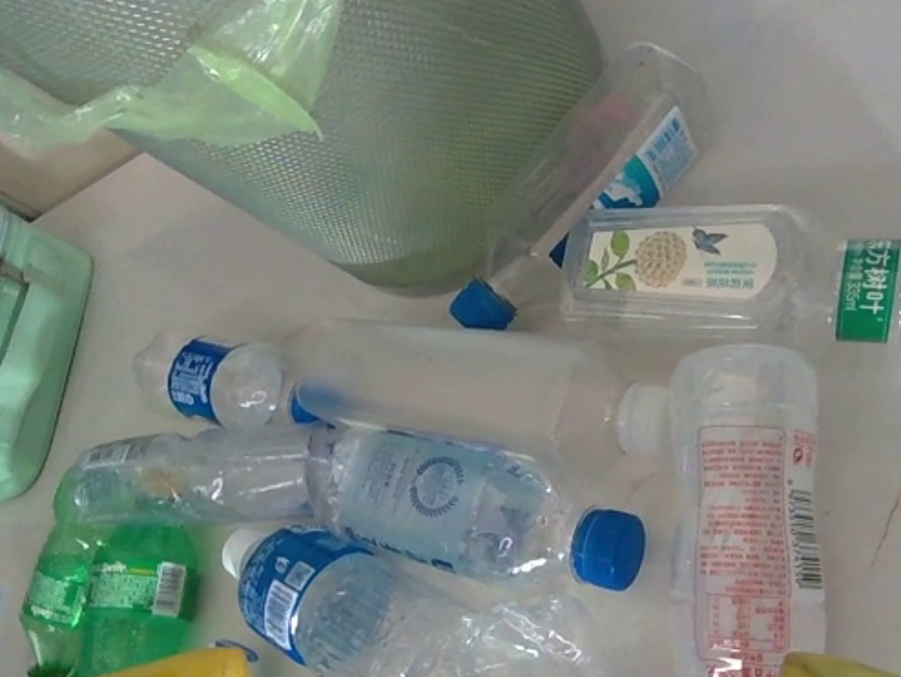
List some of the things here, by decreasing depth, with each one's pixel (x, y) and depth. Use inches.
clear plastic bottle: [232, 385]; 17.0 in
clear plastic bottle: [646, 119]; 13.1 in
clear plastic bottle: [566, 404]; 12.1 in
clear plastic bottle: [487, 515]; 12.0 in

